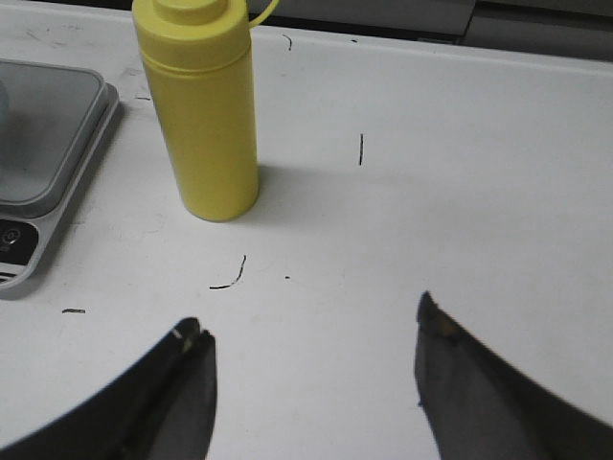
Q: How far do you have to raise or lower the gripper, in its own frame, to point straight at the bottle at pixel x=199, y=115?
A: 30 mm up
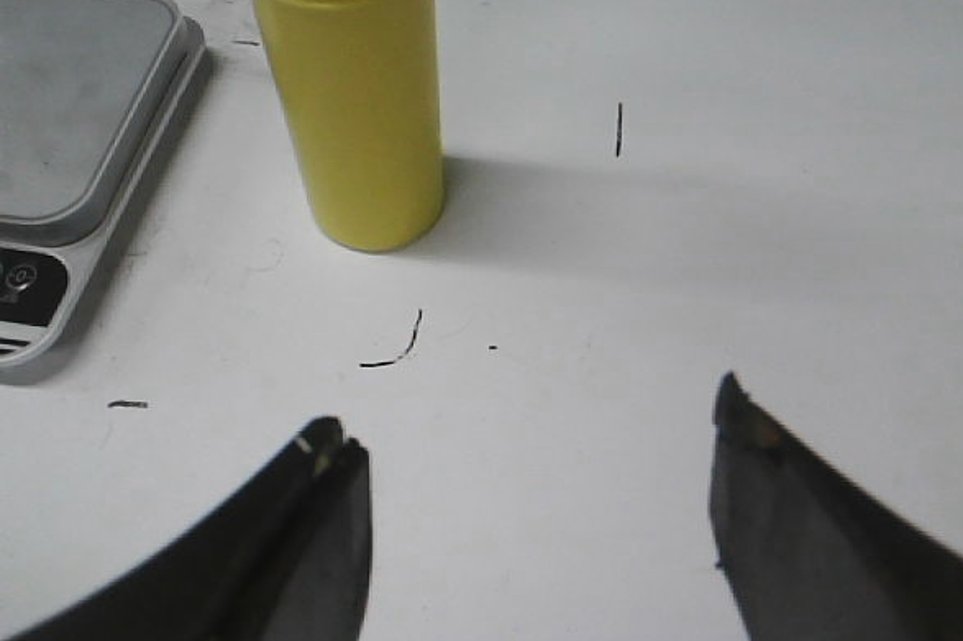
Q: How far do you have to raise or lower the gripper, in its own frame, to point straight at the bottle at pixel x=350, y=71?
A: 30 mm up
